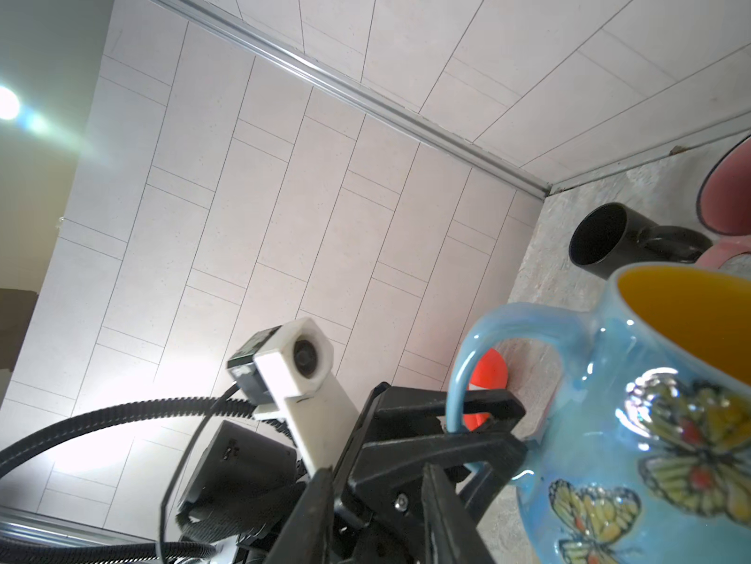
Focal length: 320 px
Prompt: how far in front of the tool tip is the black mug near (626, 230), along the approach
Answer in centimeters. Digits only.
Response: 29.7

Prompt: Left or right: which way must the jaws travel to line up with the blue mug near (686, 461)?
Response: right

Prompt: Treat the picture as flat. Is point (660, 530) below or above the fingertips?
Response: Below.

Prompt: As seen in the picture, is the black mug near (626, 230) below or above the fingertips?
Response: Above.

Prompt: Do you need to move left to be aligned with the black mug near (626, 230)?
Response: No.

